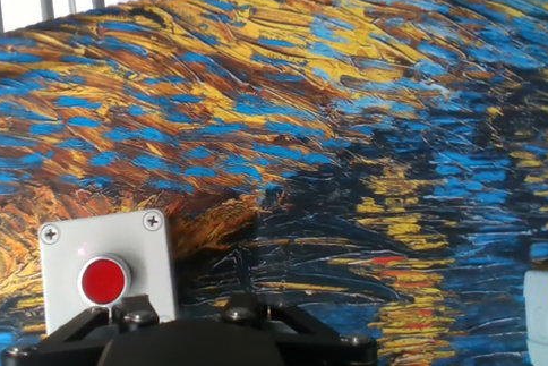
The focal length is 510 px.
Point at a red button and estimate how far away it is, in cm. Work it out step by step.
Pixel: (103, 278)
Edge pixels: (82, 281), (126, 281)
Span in pixels = 126 − 82 = 44 px
True span ≈ 2.4 cm
Distance = focal length × true span ÷ span in pixels = 510 × 2.4 ÷ 44 = 27.8 cm
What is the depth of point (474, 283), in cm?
37.9
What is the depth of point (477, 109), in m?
0.40
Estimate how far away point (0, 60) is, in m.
0.37
